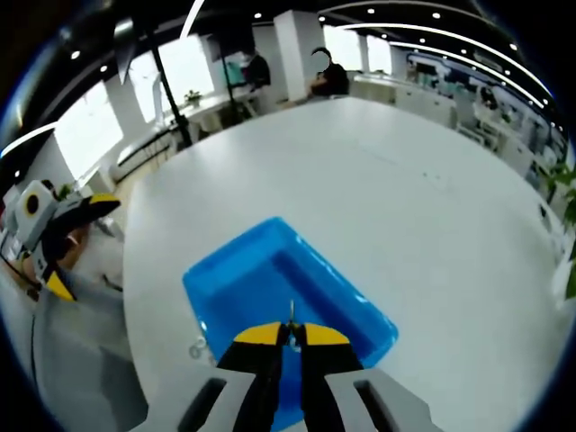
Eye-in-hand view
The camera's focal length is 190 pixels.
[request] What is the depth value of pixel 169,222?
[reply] It's about 31.9 cm away.
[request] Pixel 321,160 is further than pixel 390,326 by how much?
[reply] Pixel 321,160 is 26.8 cm farther back.
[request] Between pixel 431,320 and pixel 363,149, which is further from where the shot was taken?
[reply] Pixel 363,149, it's more distant.
